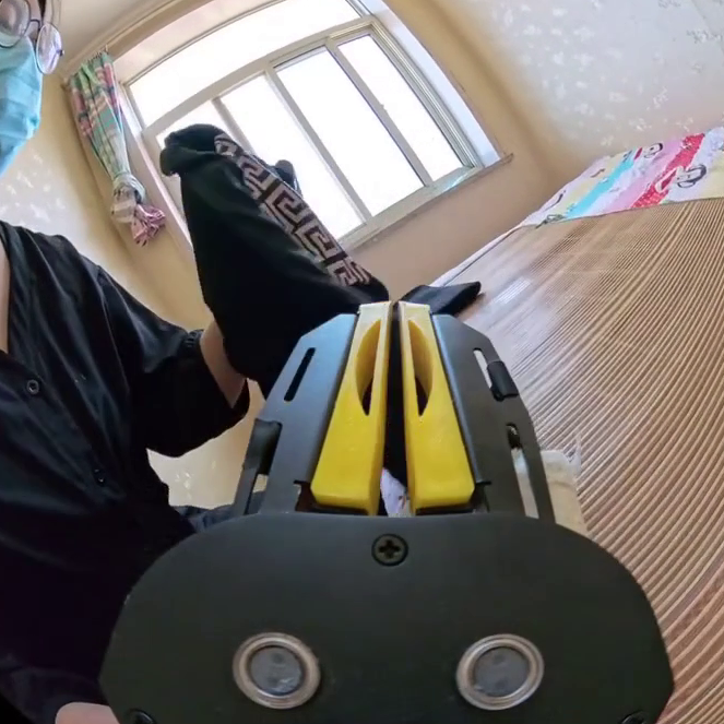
Determine the additional camera distance of the point at 166,125 over the point at 422,454. Tell me briefly.
Answer: The point at 166,125 is farther by 141 cm.
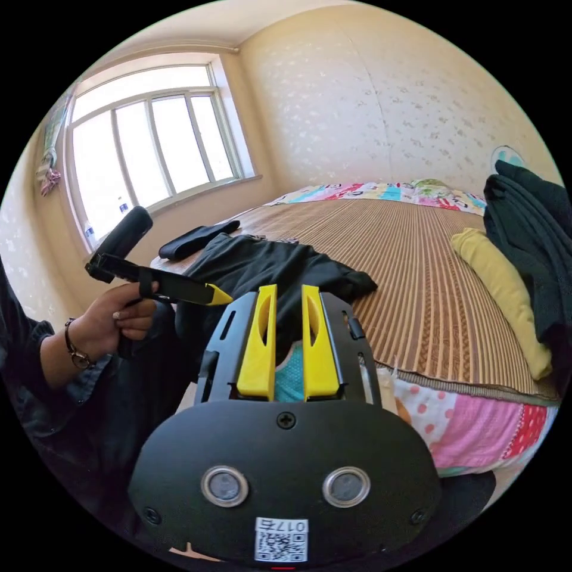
Determine the additional camera distance of the point at 182,183 over the point at 239,409. Tell me briefly.
Answer: The point at 182,183 is farther by 143 cm.
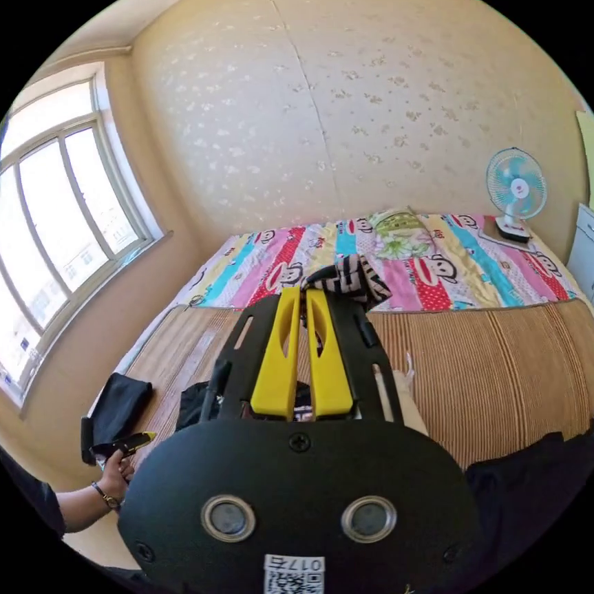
Determine the additional camera distance of the point at 164,235 over the point at 282,271. Tell me briefly.
Answer: The point at 164,235 is farther by 48 cm.
